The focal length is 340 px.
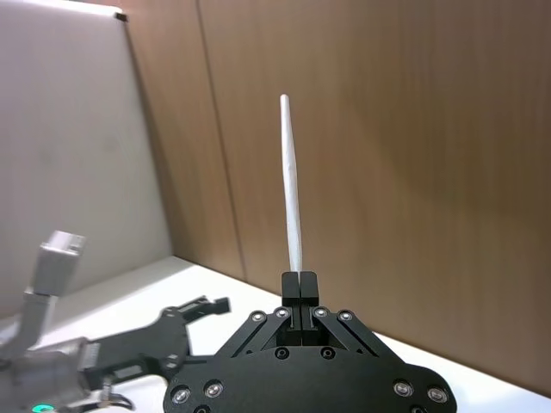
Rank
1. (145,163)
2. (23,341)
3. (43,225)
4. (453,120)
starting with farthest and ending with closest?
(145,163)
(43,225)
(453,120)
(23,341)

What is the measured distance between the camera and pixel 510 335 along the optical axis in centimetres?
35.3

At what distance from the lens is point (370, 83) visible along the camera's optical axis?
377 mm

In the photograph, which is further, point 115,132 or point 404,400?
point 115,132

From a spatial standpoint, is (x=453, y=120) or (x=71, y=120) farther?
(x=71, y=120)

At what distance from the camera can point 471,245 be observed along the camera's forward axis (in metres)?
0.352

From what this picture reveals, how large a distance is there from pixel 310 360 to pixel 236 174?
49.3 cm

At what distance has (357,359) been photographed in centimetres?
11.2

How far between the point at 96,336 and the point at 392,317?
1.607 feet

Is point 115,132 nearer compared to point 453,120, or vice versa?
point 453,120

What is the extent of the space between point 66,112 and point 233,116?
473 millimetres

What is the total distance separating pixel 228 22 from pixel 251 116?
141 millimetres

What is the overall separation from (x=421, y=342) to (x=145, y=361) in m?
0.329

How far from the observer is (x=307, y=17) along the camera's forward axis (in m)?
0.408

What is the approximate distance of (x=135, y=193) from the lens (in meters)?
0.897

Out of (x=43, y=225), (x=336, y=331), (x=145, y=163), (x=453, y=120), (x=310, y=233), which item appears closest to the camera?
(x=336, y=331)

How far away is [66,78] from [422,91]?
77.2 cm

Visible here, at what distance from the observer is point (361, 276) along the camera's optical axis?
1.517 feet

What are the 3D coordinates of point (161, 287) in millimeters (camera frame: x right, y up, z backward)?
(-240, -173, -722)

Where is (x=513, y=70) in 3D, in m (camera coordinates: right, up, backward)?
(0.204, 0.116, -0.285)

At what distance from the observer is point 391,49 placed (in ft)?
1.150

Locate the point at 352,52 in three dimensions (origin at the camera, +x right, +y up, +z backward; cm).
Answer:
(8.9, 17.4, -38.1)

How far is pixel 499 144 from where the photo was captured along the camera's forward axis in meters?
0.308
